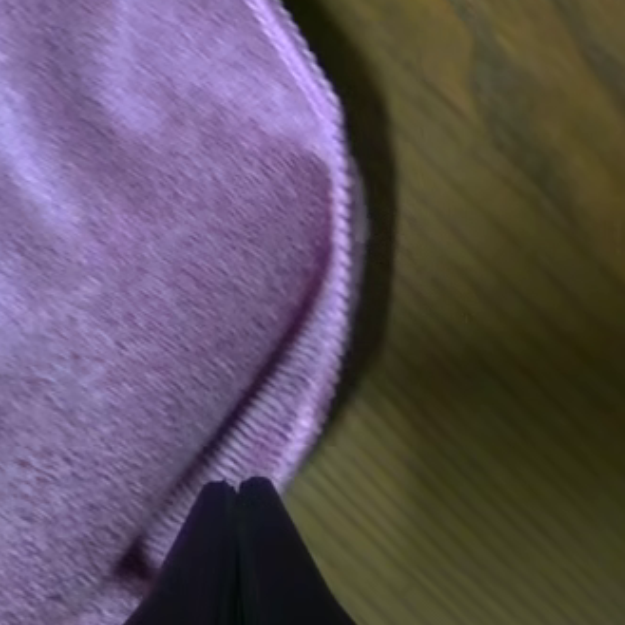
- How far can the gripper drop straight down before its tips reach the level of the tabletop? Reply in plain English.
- The tool tip's height over the tabletop is 4.6 cm.
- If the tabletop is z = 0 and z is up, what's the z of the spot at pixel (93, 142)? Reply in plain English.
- Relative to the tabletop, the height of the spot at pixel (93, 142) is 0.0 cm.
